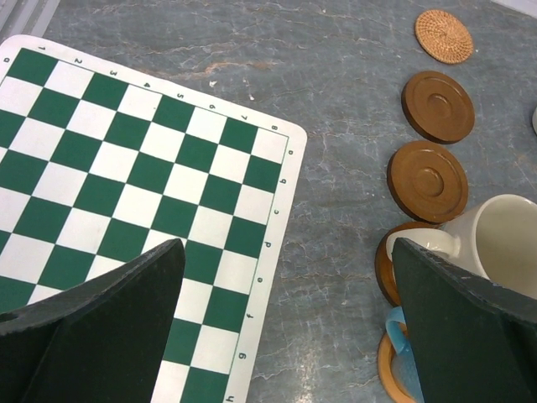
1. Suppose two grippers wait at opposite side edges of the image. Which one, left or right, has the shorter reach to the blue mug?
right
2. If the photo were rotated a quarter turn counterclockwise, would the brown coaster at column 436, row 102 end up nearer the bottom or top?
top
